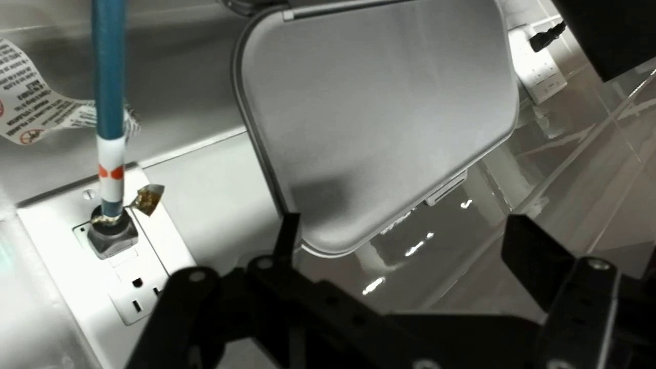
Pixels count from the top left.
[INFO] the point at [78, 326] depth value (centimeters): 21
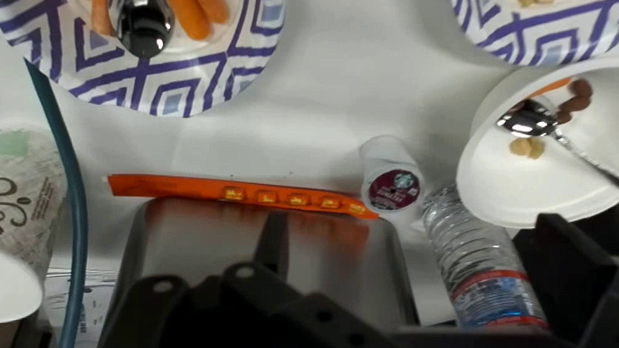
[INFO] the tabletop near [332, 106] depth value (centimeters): 33
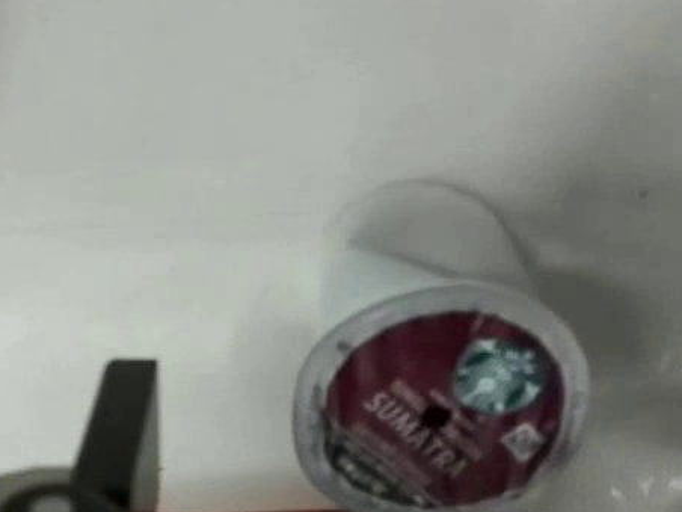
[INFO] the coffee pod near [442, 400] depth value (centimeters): 18
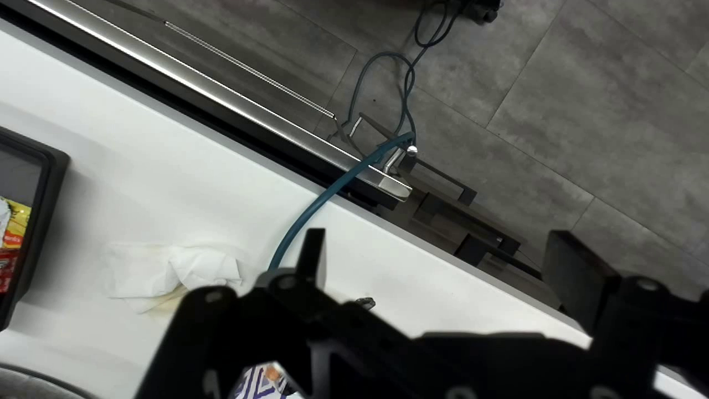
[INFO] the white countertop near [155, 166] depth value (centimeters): 36
